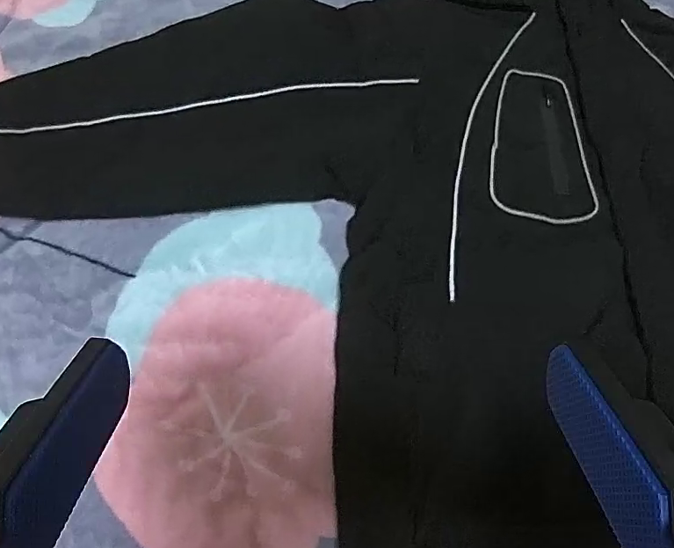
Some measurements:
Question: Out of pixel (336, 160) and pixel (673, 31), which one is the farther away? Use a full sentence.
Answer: In this photo, of pixel (336, 160) and pixel (673, 31), the more distant one is pixel (673, 31).

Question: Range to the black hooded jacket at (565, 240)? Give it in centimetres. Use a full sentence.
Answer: The estimated depth of the black hooded jacket at (565, 240) from the camera is 43.4 cm.

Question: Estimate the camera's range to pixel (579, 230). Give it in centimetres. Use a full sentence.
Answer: The depth of pixel (579, 230) is 43.8 cm.

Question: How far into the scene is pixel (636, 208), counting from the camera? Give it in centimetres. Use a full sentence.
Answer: Pixel (636, 208) lies at roughly 44.6 cm from the camera.

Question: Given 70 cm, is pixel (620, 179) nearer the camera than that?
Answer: yes

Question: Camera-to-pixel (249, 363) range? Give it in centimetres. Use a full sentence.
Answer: The picture puts pixel (249, 363) at a depth of 39.8 cm.

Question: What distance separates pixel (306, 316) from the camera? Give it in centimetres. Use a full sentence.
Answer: The estimated depth of pixel (306, 316) from the camera is 41.3 cm.

